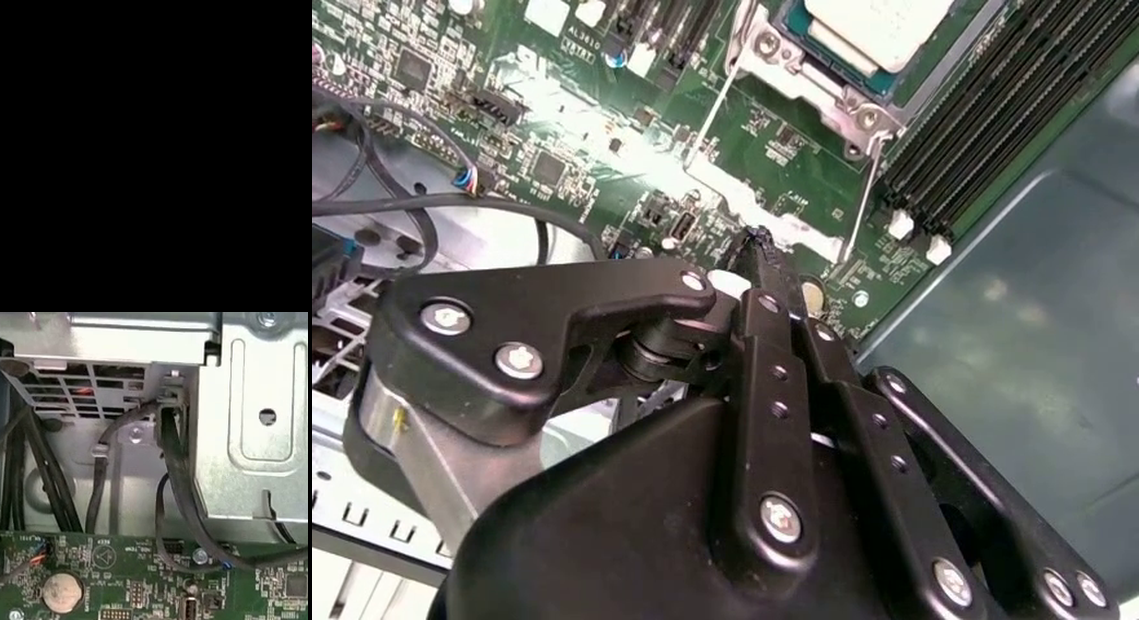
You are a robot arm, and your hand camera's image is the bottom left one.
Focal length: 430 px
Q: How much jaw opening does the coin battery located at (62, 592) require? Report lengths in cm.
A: 2.1 centimeters
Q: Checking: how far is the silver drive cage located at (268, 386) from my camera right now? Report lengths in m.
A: 0.149 meters
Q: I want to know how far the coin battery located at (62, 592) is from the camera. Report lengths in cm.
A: 22.1 centimeters
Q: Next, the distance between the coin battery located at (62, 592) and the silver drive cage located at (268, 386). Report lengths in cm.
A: 13.8 centimeters
